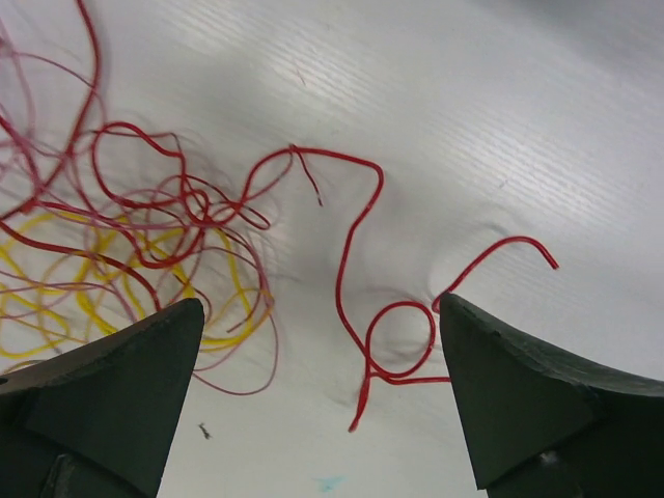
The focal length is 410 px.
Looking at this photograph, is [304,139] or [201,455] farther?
[201,455]

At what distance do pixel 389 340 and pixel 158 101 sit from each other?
179 millimetres

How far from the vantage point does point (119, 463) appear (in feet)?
0.30

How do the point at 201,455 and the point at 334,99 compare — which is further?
the point at 201,455

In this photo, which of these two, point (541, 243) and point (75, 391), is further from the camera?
point (541, 243)

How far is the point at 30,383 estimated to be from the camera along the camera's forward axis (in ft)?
0.24

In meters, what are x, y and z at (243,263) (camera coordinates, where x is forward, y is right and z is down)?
(0.228, -0.050, 0.006)

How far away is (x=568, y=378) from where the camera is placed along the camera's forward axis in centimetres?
7.3

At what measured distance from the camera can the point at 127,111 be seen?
0.701ft

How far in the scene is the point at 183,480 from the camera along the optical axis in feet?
0.88

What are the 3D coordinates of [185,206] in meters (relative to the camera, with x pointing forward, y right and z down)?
(0.223, -0.081, -0.025)

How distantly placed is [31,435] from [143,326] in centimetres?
4.6

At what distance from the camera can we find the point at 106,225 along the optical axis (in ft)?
0.76

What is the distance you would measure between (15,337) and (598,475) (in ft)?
1.01

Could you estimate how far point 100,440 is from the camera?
84 mm

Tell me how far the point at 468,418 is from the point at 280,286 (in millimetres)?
134

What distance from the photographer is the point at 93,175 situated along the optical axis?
22.4cm

